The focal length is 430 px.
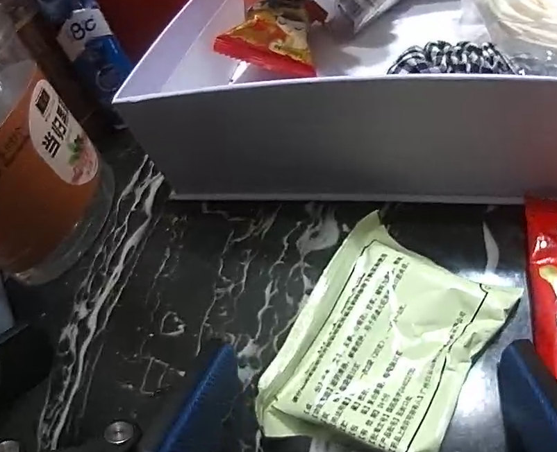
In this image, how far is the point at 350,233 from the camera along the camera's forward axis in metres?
0.149

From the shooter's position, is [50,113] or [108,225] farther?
[108,225]

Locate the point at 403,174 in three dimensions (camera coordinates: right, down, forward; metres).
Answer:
(0.042, -0.018, 0.140)

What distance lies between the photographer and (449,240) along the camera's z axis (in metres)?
0.138

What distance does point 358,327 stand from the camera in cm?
12.1

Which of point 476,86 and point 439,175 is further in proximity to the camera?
point 439,175

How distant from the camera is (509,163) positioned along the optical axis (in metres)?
0.120

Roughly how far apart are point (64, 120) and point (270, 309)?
126mm

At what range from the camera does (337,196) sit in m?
0.160

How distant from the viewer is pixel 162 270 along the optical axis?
0.561 ft

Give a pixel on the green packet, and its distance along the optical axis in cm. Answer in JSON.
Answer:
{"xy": [384, 352], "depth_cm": 11.5}

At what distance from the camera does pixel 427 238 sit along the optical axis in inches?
5.57

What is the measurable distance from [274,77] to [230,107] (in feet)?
0.282

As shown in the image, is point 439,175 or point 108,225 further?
point 108,225

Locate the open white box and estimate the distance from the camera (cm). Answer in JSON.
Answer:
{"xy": [447, 158], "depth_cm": 12.7}

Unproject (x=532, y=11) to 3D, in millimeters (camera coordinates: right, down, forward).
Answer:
(101, -92, 139)

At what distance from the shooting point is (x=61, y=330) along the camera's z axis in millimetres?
172

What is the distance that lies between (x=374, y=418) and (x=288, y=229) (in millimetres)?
80

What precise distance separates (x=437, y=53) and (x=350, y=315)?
0.329 feet
